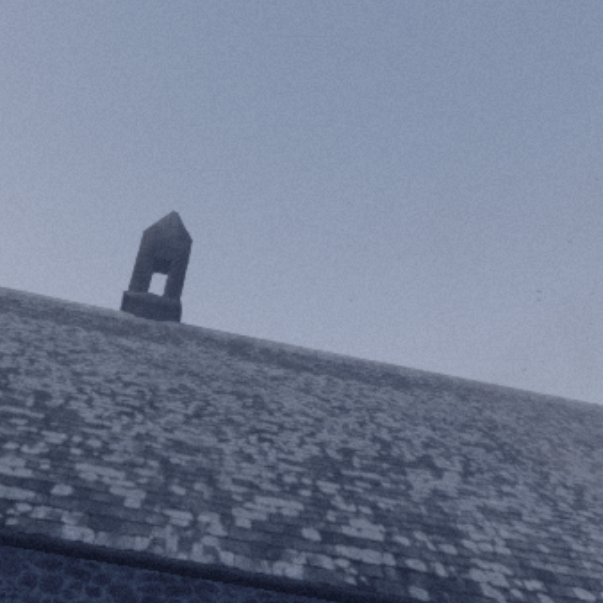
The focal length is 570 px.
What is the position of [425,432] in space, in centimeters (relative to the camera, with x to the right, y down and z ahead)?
(308, 331, 1572)

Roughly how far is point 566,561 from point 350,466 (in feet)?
14.2

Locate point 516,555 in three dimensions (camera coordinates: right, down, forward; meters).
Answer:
(3.97, 4.75, 12.04)

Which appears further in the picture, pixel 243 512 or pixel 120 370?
pixel 120 370

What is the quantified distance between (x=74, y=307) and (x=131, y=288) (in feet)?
6.07

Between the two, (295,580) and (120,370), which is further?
(120,370)

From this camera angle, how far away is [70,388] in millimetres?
13015

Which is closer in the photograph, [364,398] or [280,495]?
[280,495]

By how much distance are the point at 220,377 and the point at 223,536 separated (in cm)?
591

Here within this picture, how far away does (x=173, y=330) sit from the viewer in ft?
56.9

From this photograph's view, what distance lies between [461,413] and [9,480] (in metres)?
12.2

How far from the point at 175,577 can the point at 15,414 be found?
4783 millimetres

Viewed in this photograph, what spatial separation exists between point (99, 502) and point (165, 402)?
151 inches

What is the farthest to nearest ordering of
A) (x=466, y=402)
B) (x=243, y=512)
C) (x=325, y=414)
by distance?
1. (x=466, y=402)
2. (x=325, y=414)
3. (x=243, y=512)

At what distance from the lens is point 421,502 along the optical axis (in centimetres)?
1273

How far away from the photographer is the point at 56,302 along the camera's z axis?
16.8 meters

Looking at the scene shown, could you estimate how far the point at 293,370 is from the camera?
56.9 ft

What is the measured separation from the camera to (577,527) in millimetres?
13504

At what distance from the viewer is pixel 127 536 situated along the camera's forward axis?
9532 mm

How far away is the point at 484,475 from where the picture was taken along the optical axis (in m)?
14.4

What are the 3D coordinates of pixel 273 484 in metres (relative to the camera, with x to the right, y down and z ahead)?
(-0.64, 3.61, 11.91)

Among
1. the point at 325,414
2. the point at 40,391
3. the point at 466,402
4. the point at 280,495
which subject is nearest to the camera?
the point at 280,495

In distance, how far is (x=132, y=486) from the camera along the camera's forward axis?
419 inches
